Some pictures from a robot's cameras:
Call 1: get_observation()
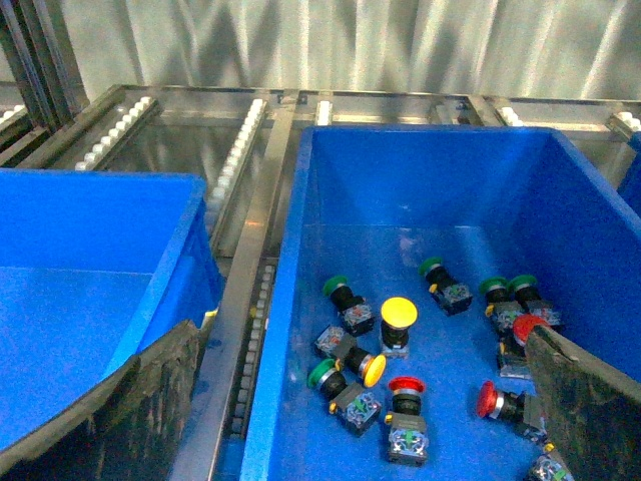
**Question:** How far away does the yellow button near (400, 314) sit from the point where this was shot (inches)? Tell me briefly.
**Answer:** 18.1 inches, roughly.

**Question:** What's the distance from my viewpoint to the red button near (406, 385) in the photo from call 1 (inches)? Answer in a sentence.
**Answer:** I'd say 16.6 inches.

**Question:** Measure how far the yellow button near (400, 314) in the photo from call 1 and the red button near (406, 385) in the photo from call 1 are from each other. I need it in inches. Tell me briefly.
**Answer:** About 3.1 inches.

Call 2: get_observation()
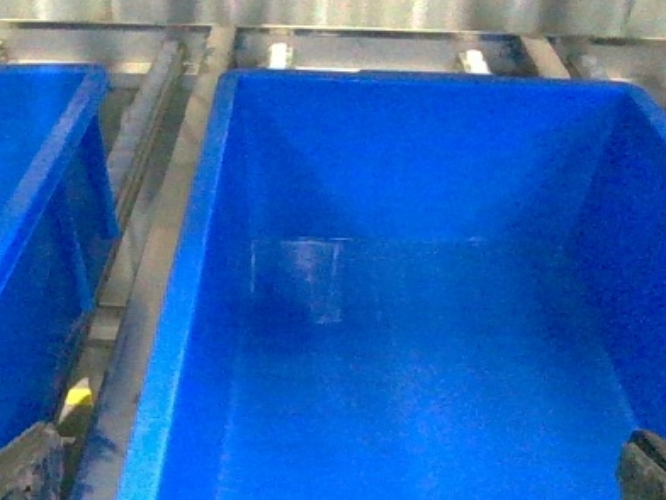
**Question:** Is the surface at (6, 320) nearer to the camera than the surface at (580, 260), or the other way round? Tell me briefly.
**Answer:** the surface at (6, 320)

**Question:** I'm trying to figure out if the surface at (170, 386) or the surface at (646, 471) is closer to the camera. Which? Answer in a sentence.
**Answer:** The surface at (646, 471) is in front.

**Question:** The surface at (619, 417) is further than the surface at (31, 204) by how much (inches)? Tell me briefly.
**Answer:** 4.3 inches more distance.

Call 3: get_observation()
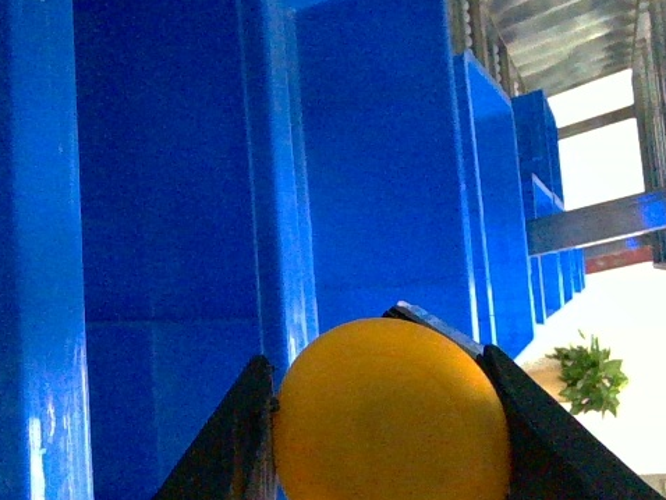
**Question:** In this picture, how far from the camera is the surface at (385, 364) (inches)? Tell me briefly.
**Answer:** Close to 3.3 inches.

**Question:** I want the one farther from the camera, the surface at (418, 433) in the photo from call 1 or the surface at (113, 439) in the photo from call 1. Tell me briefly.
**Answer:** Farther: the surface at (418, 433) in the photo from call 1

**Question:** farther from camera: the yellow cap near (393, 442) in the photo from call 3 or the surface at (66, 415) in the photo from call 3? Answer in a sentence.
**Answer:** The farther one is the surface at (66, 415) in the photo from call 3.

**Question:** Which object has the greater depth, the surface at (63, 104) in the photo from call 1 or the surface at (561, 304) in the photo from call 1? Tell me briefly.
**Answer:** Farther: the surface at (63, 104) in the photo from call 1

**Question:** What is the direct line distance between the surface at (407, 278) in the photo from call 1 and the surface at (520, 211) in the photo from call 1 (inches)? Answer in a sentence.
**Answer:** That's roughly 8.2 inches.

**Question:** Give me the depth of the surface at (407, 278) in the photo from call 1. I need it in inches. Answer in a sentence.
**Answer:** The depth is 23.0 inches.

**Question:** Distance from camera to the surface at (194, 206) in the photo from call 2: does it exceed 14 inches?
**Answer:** Yes

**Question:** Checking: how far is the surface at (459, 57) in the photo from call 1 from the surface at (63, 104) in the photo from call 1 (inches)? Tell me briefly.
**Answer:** Roughly 37.0 inches in a straight line.

